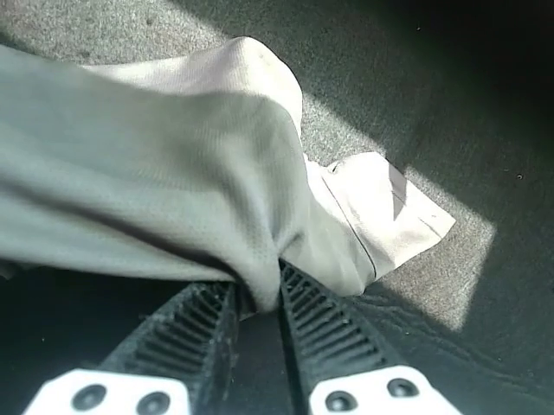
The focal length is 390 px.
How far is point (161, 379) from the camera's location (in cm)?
7.9

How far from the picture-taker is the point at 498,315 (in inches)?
12.92

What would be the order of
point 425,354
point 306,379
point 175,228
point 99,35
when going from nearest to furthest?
point 306,379, point 175,228, point 99,35, point 425,354

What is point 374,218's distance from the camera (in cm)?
27.5

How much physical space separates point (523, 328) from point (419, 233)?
5.65 inches

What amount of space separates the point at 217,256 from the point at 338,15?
0.738ft

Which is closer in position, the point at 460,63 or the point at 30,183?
the point at 30,183

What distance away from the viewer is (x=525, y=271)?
33.2 cm

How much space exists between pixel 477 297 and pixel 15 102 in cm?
34.0

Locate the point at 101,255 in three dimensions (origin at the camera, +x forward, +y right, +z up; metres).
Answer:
(0.137, -0.064, -0.017)

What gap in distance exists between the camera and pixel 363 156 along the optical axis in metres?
0.285

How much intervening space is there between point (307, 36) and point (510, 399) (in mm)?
343

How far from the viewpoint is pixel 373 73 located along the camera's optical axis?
289mm

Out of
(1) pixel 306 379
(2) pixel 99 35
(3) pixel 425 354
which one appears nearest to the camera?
(1) pixel 306 379

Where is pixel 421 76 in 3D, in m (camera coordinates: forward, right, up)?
(0.299, 0.104, 0.100)

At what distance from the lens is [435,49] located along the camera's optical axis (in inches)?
11.84

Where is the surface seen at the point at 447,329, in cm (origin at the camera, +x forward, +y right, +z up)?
(31.7, 13.1, -9.9)

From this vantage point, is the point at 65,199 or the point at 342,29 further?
the point at 342,29

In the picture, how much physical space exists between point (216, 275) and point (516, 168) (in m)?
0.293

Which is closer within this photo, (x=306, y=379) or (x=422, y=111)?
(x=306, y=379)

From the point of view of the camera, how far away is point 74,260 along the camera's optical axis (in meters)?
0.137

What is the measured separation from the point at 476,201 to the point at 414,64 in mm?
119

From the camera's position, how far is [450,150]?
30.7 cm
